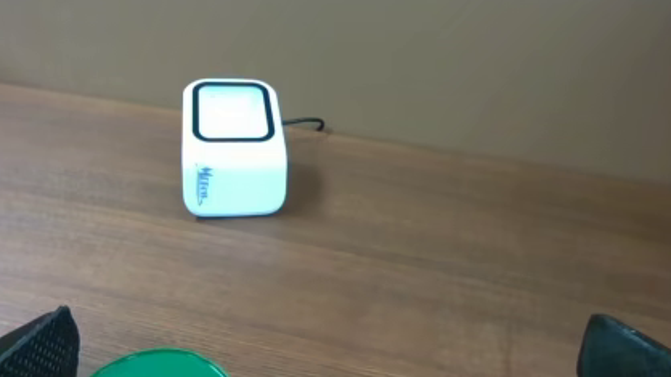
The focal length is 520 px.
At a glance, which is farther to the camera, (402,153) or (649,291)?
(402,153)

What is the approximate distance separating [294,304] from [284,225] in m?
0.099

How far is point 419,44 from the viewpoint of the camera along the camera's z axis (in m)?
0.571

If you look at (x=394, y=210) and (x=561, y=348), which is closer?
(x=561, y=348)

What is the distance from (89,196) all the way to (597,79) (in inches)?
20.87

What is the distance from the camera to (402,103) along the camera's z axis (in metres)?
0.609

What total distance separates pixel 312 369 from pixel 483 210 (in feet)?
0.846

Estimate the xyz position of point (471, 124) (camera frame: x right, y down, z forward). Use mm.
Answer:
(159, -76, 607)

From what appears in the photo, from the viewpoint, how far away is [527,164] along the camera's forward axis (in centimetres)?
60.9

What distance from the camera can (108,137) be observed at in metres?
0.573

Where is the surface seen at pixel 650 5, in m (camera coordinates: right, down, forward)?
(0.319, -0.185, 0.513)

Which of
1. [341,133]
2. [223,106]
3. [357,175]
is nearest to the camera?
[223,106]

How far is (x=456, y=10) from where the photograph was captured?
54.7 centimetres

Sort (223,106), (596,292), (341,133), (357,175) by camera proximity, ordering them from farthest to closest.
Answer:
(341,133) → (357,175) → (223,106) → (596,292)

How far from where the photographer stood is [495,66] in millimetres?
569

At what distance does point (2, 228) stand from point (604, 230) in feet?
1.745

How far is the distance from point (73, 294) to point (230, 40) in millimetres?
353

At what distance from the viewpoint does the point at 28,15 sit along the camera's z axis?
634 millimetres

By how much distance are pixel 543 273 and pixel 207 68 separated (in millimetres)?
438

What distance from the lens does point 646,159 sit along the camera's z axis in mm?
593

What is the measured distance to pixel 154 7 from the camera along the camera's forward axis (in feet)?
1.972

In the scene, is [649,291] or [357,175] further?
[357,175]

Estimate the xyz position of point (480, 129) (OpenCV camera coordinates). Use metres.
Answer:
(0.170, -0.070, 0.609)
